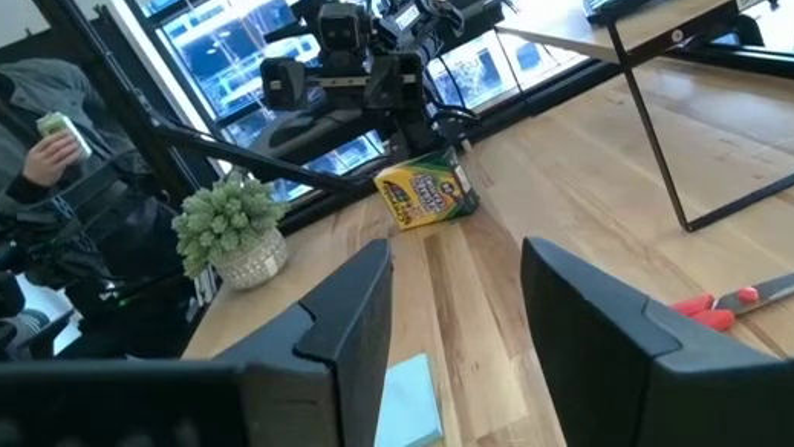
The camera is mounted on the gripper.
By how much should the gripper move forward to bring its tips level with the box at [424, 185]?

42.3 cm

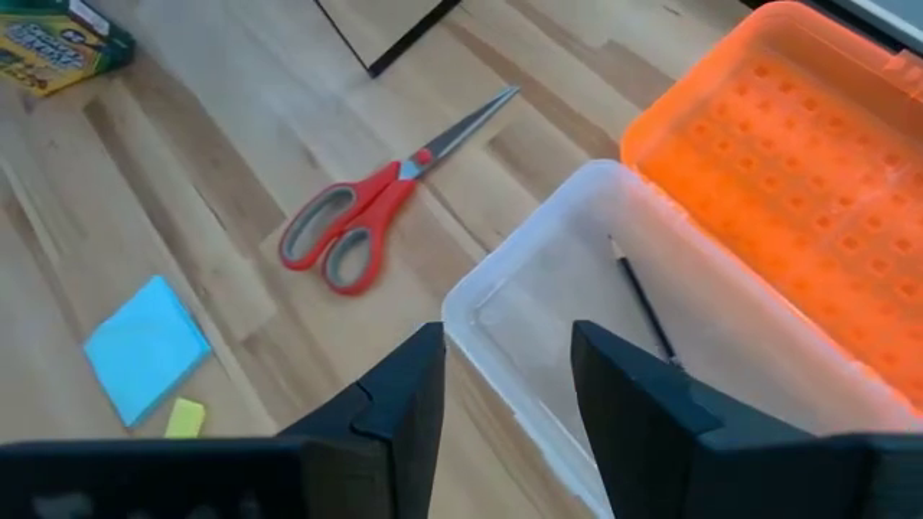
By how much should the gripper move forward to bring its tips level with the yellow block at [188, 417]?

16.0 cm

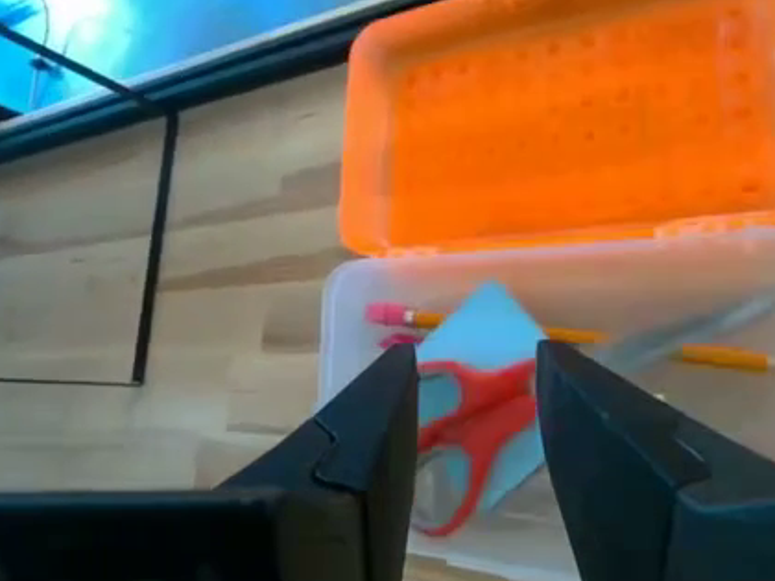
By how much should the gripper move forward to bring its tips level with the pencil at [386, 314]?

18.9 cm

